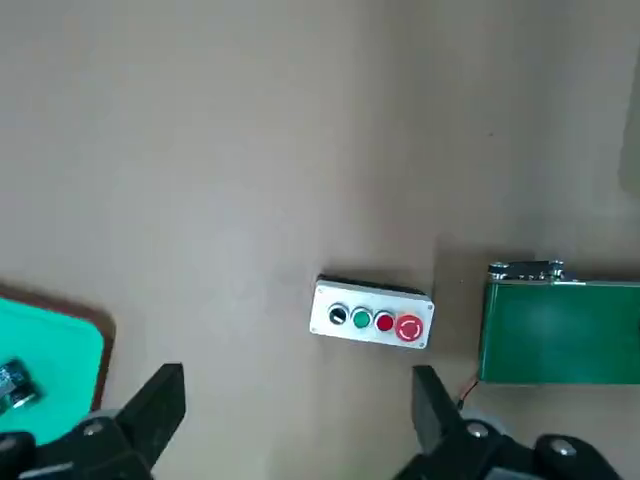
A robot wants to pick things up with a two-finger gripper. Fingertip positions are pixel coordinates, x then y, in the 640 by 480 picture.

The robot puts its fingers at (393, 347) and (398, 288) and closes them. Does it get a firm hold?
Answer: Yes

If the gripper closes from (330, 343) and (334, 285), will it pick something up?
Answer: No

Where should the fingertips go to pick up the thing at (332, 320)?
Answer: [[380, 346], [390, 287]]

